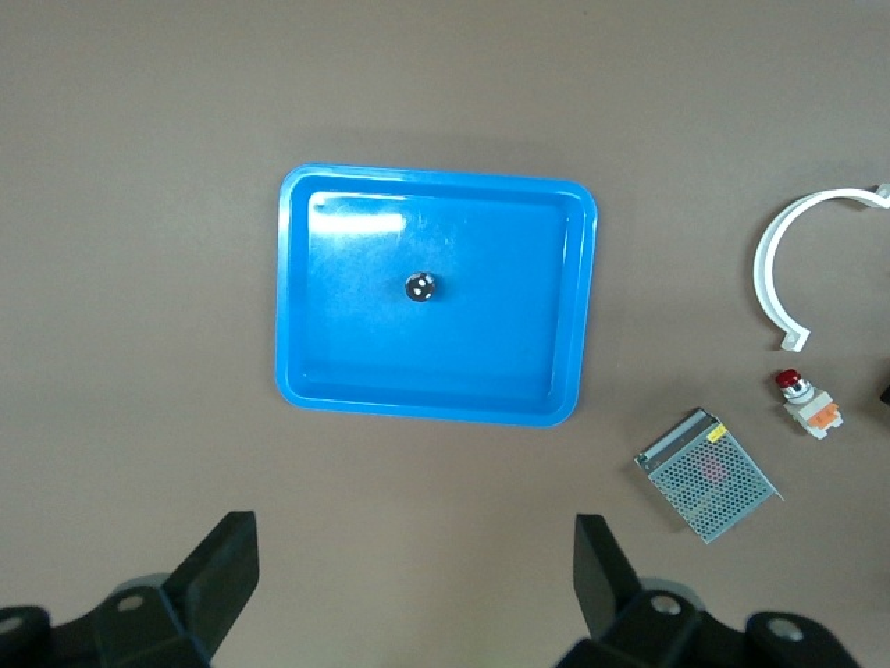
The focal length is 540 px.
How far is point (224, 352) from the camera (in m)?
0.617
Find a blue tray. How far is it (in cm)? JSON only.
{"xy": [434, 288], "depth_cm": 55.6}
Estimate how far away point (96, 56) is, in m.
0.571
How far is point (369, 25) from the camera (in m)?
0.562
